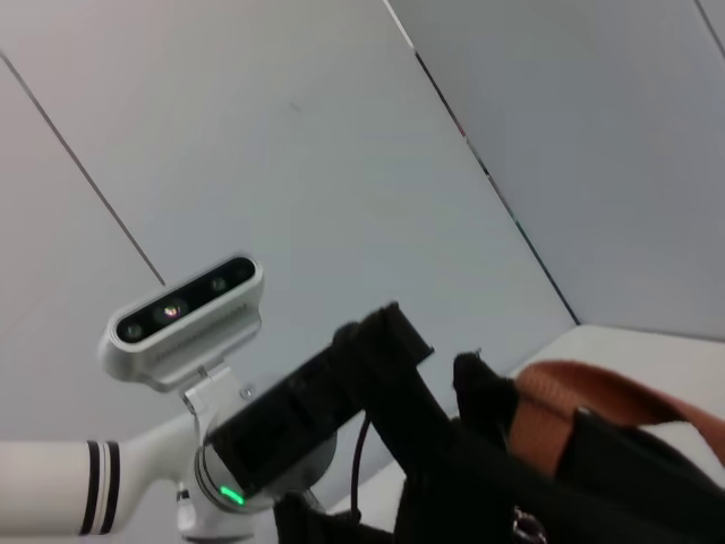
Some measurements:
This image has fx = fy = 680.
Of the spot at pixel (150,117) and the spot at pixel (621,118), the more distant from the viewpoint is the spot at pixel (150,117).
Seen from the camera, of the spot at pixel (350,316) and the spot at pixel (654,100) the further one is the spot at pixel (350,316).
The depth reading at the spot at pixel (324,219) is 0.89 m.
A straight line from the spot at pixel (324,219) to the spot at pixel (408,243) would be 0.12 m long.
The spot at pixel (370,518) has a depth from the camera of 0.80 m.
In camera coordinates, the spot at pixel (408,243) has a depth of 0.92 m.
